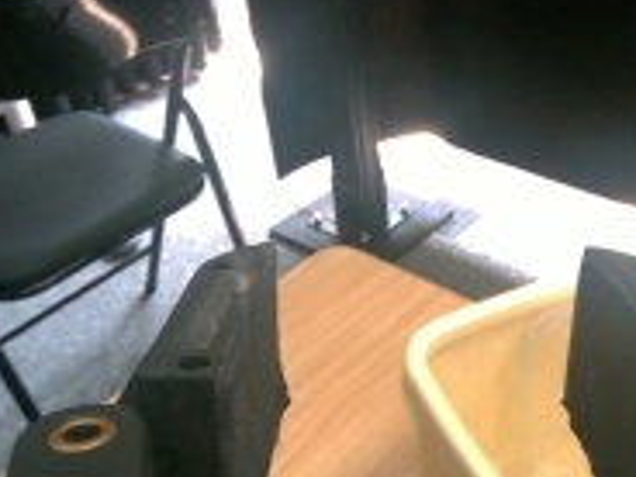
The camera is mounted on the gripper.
Input: Out of pixel x=181, y=464 and pixel x=25, y=233, which one is the farther away?
Output: pixel x=25, y=233
Input: Estimate depth: pixel x=561, y=29. Measure in cm.
Output: about 131 cm
Input: Roughly how far is pixel x=561, y=29 from pixel x=133, y=350 in the actual scene? Measure in cm.
Output: about 99 cm
Input: hey which is further back, pixel x=461, y=198 or pixel x=292, y=74
Output: pixel x=461, y=198
